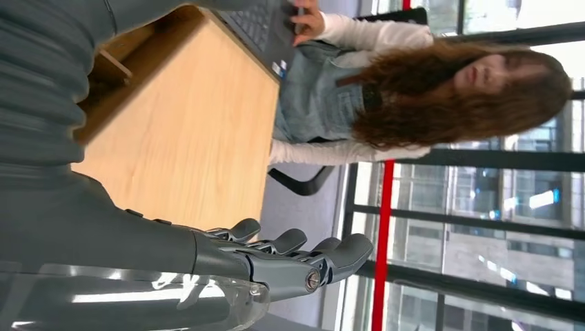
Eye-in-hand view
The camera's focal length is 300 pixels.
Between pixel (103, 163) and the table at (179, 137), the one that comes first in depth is pixel (103, 163).
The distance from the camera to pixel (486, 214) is 2.31 metres.
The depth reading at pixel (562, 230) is 2.08 metres.
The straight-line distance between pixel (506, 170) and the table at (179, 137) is 2.63 metres.
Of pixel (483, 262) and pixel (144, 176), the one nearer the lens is pixel (144, 176).
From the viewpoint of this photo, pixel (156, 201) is 0.39 metres away.
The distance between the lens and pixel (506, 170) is 2.31 metres.
